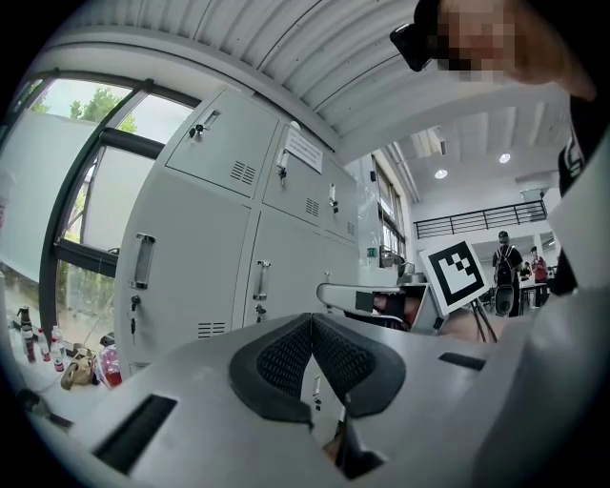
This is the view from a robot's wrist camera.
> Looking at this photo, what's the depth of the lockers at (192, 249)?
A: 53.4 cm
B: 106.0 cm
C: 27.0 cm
C
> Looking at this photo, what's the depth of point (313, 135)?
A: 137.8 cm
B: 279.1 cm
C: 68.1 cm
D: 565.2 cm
A
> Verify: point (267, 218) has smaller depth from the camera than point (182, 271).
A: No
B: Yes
A
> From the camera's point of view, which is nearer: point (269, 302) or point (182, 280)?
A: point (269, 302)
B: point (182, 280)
B
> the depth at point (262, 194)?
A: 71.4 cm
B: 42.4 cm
B
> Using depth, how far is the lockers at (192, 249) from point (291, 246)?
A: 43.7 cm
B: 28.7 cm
B
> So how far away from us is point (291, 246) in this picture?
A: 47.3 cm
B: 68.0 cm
A
